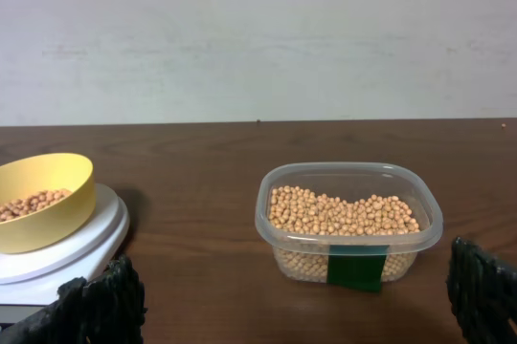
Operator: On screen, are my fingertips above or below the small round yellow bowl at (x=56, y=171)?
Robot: below
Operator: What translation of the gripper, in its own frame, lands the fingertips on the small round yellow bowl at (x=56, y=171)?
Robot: left: 25.4 cm, down: 7.1 cm, forward: 23.6 cm
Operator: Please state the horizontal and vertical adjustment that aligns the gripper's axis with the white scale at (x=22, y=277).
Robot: left: 23.1 cm, down: 12.7 cm
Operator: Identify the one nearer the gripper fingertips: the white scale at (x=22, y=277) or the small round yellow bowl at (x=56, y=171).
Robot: white scale
